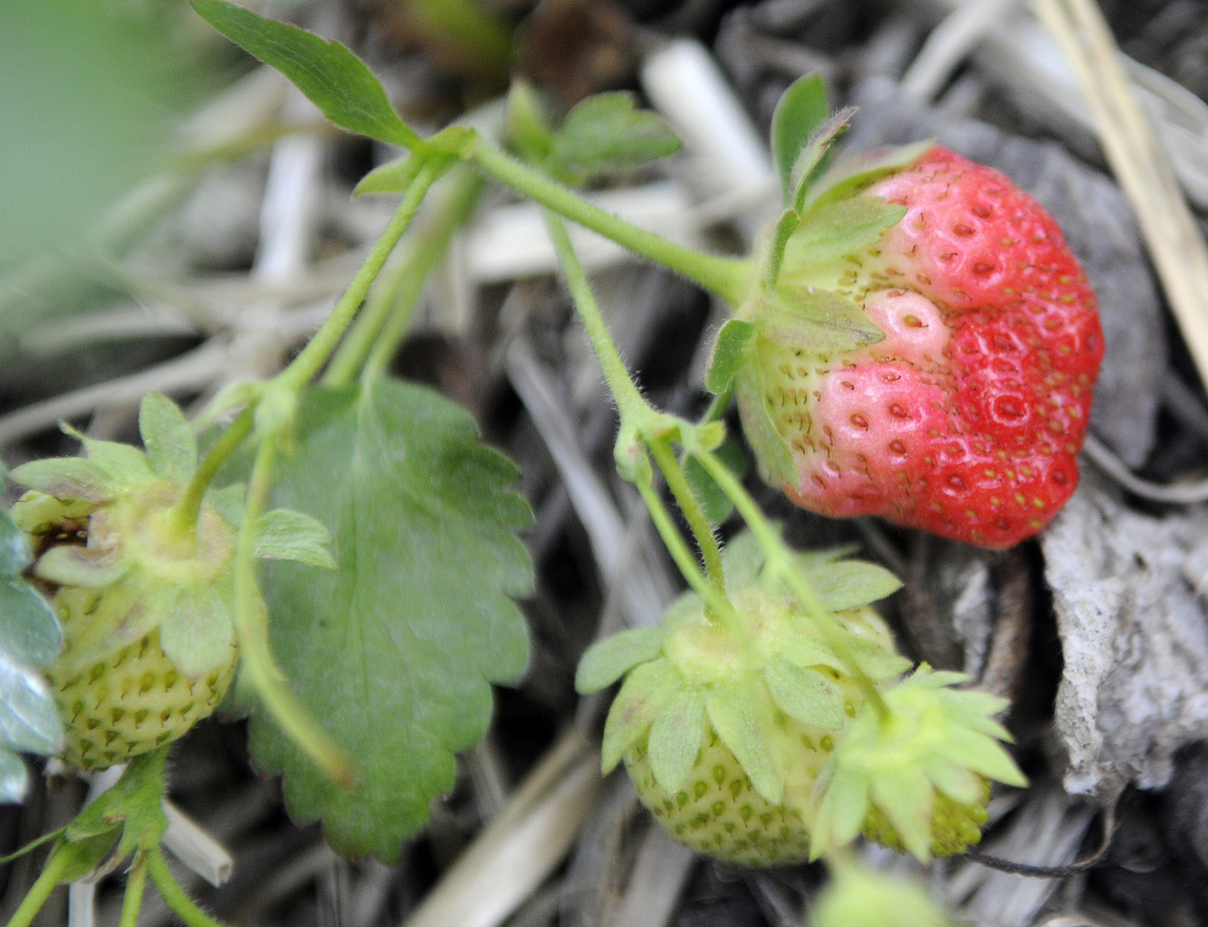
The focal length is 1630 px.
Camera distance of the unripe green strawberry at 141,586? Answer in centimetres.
11.4 centimeters
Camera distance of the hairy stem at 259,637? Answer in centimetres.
11.1 centimeters
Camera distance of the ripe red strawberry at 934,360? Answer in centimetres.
12.5 centimeters
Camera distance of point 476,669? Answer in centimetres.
13.2 centimeters
